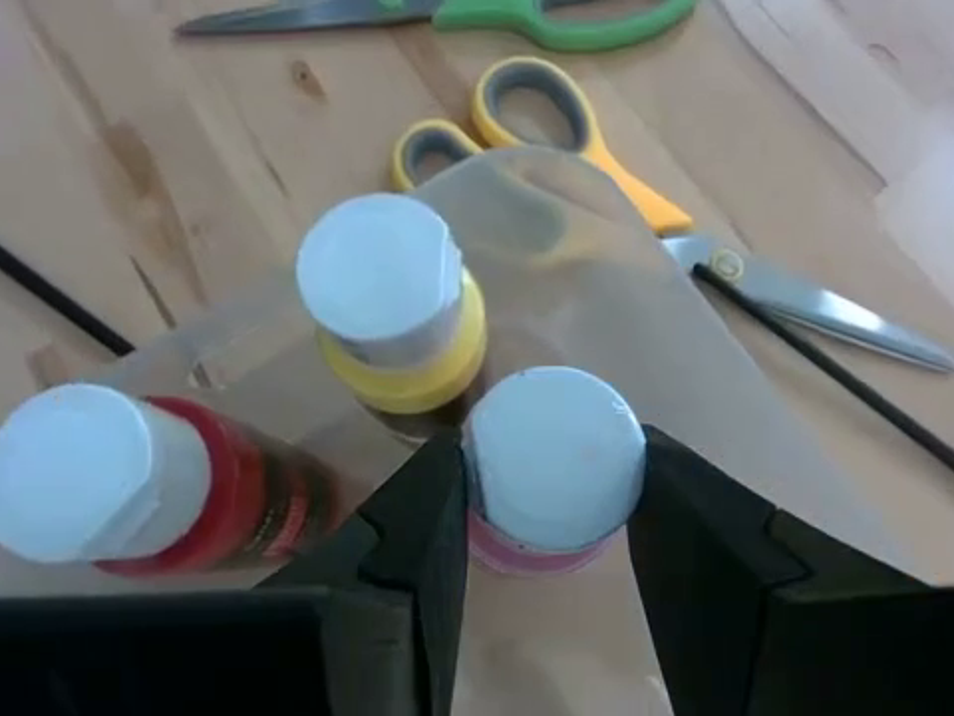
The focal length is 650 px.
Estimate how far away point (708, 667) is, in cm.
7.4
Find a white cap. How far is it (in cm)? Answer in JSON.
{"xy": [96, 464], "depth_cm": 9.8}
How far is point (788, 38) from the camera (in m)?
0.243
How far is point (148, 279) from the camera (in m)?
0.217
